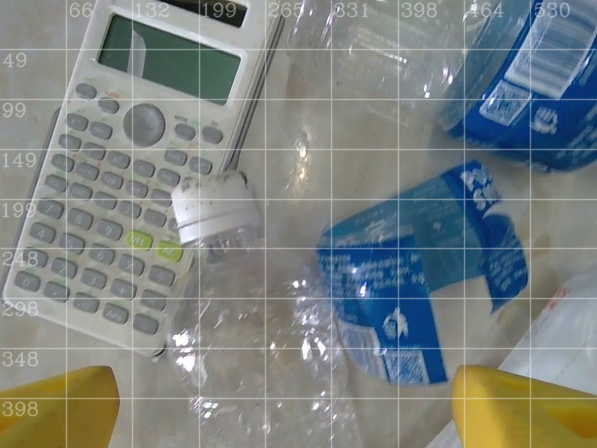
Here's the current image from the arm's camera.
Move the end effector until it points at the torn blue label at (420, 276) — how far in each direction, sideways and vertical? Right: 3.9 cm, then up: 1.6 cm.
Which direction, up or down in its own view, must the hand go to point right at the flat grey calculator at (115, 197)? Up.
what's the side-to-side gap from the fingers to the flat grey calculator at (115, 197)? Left: 7.3 cm.
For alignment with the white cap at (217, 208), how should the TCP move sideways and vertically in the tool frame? Left: 2.3 cm, then up: 2.4 cm.
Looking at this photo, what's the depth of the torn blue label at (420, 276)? 10.9 cm.
